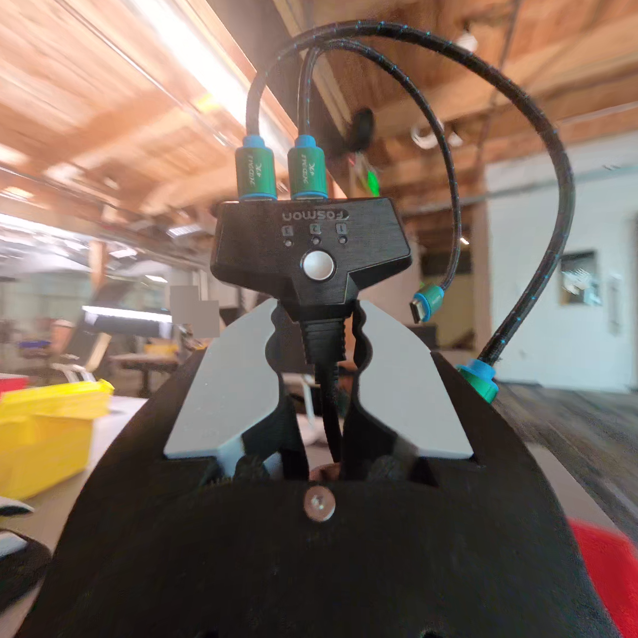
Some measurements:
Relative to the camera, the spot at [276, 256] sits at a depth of 127 mm.
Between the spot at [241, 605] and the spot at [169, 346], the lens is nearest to the spot at [241, 605].
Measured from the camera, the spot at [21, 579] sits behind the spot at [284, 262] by 183 mm.
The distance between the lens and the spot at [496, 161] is 3676 mm.
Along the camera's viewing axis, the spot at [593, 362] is 3707 mm out.
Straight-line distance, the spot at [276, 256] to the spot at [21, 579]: 499 mm.
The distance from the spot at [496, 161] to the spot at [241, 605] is 4908 mm.
